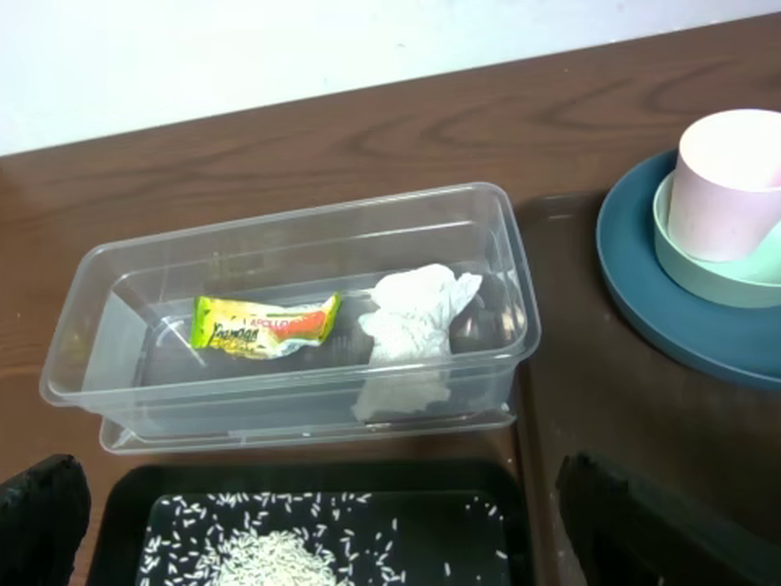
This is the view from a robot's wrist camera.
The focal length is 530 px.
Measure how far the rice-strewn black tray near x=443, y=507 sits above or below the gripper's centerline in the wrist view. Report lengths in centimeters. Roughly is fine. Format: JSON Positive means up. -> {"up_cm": -20}
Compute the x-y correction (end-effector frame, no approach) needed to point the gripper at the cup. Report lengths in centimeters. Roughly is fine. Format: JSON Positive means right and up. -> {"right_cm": 28, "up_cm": 1}
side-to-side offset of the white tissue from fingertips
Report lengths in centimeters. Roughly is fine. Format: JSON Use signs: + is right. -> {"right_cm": 8}
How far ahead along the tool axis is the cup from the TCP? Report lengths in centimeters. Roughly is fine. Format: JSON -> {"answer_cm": 27}
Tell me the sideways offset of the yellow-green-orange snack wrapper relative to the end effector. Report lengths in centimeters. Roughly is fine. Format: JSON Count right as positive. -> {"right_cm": -5}
